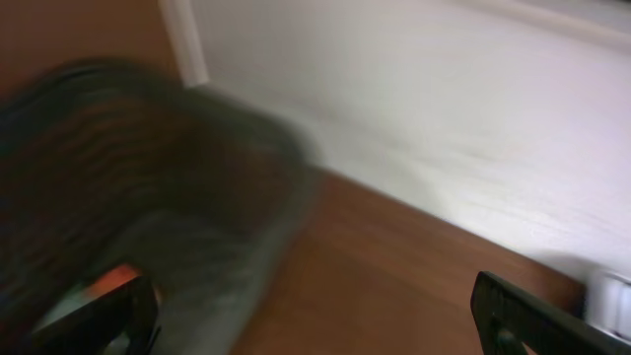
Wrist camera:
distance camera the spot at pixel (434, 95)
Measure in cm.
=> That's 46.1 cm.
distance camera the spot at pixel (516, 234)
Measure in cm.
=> That's 57.0 cm.
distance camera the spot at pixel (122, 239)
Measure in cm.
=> That's 47.3 cm.
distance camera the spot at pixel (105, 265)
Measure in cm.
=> That's 44.8 cm.
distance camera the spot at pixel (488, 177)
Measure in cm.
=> That's 51.3 cm.
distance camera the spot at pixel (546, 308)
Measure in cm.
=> That's 7.2 cm.
